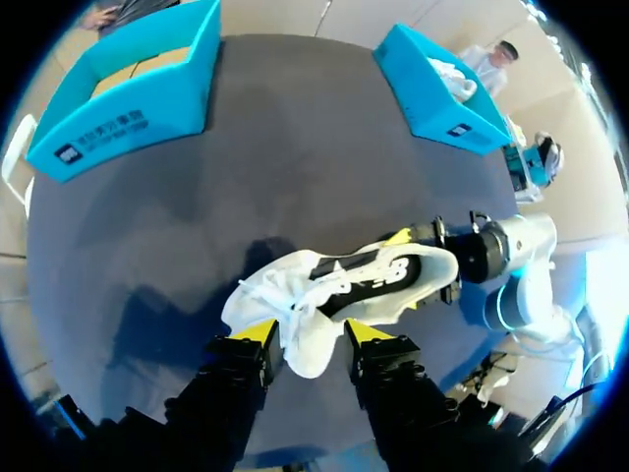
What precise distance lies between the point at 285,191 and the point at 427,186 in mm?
286

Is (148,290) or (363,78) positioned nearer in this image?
(148,290)

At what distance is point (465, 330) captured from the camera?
375 mm

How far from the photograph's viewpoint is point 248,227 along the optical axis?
27.1cm

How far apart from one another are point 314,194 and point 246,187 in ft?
0.33

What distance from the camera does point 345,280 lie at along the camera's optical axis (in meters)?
0.20

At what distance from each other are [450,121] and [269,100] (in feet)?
1.17

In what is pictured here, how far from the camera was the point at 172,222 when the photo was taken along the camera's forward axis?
241mm

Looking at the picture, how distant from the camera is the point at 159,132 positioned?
21.7 centimetres

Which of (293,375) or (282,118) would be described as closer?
(293,375)

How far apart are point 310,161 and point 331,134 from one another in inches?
2.81

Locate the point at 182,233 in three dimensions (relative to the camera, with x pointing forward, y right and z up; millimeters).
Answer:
(244, -178, 10)

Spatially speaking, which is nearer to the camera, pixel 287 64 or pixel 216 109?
pixel 216 109

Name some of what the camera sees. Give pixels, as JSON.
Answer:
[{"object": "teal shoebox", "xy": [148, 93]}]

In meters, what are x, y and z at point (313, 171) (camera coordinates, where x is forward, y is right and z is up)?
(0.303, 0.000, 0.105)

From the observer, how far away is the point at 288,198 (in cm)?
28.9

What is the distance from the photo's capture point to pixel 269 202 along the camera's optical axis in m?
0.28

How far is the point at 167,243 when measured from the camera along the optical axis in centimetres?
23.7
